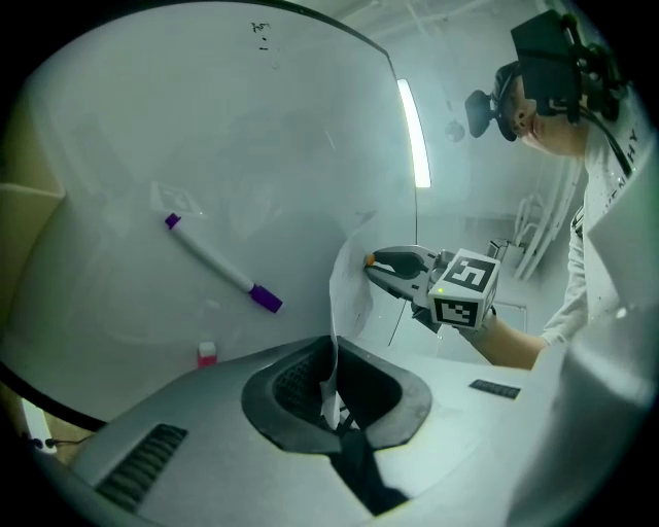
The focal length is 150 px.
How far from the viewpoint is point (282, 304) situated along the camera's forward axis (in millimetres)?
150

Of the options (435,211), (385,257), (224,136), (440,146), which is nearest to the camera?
(224,136)

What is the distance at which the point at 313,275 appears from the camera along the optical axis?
180 millimetres

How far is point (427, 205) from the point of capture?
217.5 cm

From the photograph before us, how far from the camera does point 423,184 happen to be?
163.3cm

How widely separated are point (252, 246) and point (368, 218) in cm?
21.6

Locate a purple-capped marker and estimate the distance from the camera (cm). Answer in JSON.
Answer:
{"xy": [222, 261], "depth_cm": 9.9}

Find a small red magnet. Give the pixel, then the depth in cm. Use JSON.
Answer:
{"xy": [207, 354], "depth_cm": 9.3}

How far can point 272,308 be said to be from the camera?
5.28 inches

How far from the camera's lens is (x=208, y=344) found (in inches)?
3.72

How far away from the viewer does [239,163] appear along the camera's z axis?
0.09m

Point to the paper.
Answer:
(348, 292)

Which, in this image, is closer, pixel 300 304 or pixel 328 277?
pixel 300 304

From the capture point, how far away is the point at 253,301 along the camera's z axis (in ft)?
0.41

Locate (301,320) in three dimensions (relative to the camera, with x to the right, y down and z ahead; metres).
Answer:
(-0.032, 0.068, 0.175)

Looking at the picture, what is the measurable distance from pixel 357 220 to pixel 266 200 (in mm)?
161

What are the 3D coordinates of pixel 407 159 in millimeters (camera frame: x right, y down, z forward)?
(289, -383, 476)

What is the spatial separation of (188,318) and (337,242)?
17.7 cm

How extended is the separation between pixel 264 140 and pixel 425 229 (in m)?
2.89

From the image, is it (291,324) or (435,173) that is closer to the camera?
(291,324)
